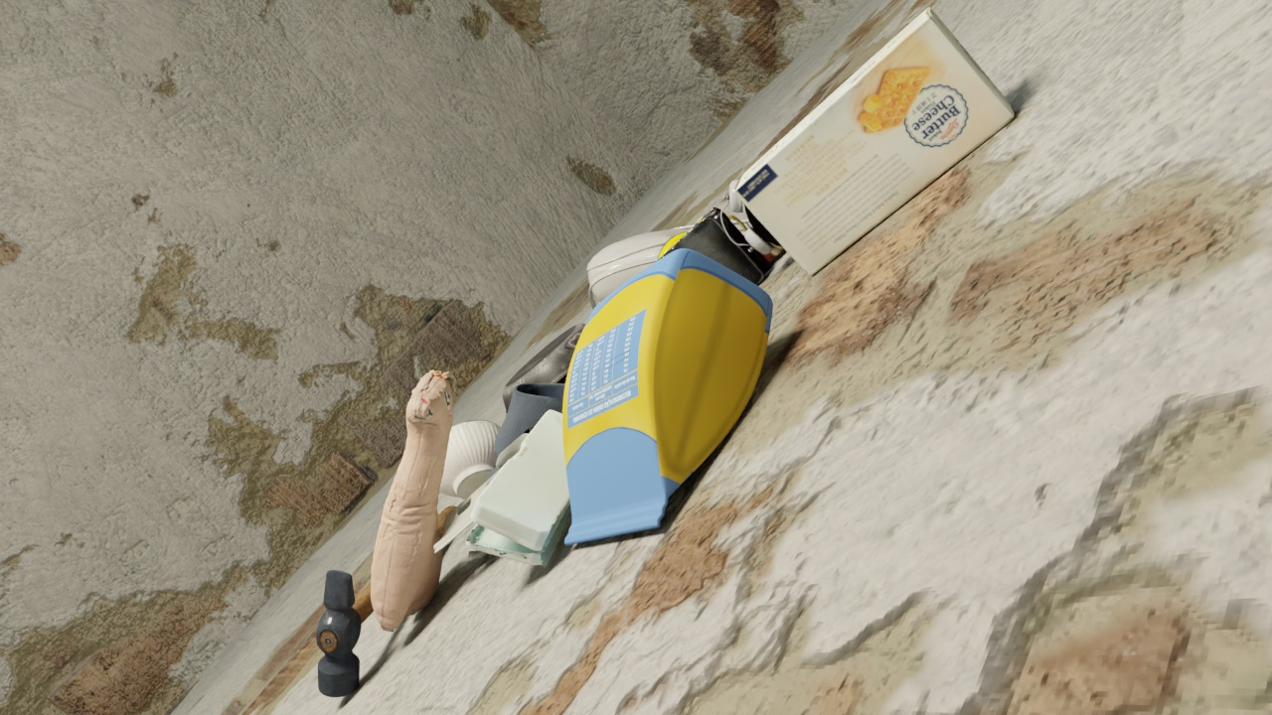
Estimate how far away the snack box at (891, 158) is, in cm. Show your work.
Endpoints: (773, 235), (972, 58)
Real size ≈ 22.3 cm
Apparent size = sqrt((972 - 773)^2 + (235 - 58)^2) = 266 px
Focal length ≈ 910 px
Distance from the camera = focal length * real size / apparent size = 910 * 22.3 / 266 = 76.3 cm
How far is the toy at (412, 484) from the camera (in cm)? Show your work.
Endpoints: (426, 373), (399, 626)
Real size ≈ 26.3 cm
Apparent size = sqrt((426 - 399)^2 + (626 - 373)^2) = 254 px
Distance from the camera = focal length * real size / apparent size = 910 * 26.3 / 254 = 94.2 cm
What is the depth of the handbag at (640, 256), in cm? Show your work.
Endpoints: (591, 302), (693, 226)
Real size ≈ 16.0 cm
Apparent size = sqrt((693 - 591)^2 + (302 - 226)^2) = 127 px
Distance from the camera = focal length * real size / apparent size = 910 * 16.0 / 127 = 114.6 cm
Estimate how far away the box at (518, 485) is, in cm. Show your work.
Endpoints: (548, 410), (512, 559)
Real size ≈ 13.6 cm
Apparent size = sqrt((548 - 512)^2 + (559 - 410)^2) = 153 px
Distance from the camera = focal length * real size / apparent size = 910 * 13.6 / 153 = 80.9 cm
